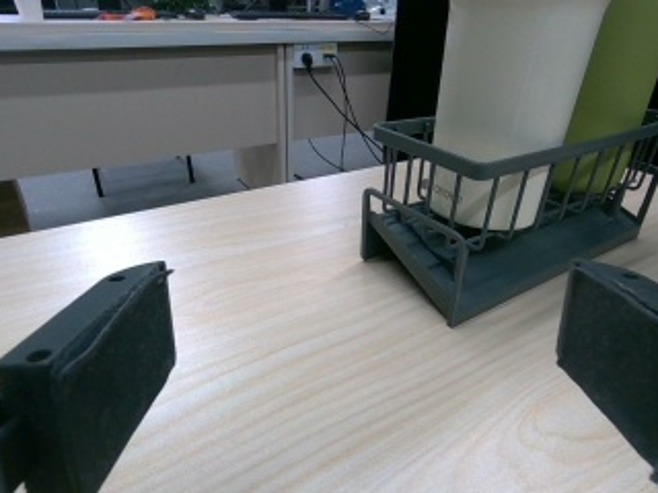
The z-distance from the camera to point (447, 296) is 26.6cm.
In camera coordinates, point (525, 114) has a depth of 24.6cm.
Of point (110, 263) and point (313, 171), the camera is farther from point (313, 171).
A straight line from point (110, 263) to point (554, 430) would be 30.4cm long.
The photo places point (295, 126) at a depth of 169.2cm.
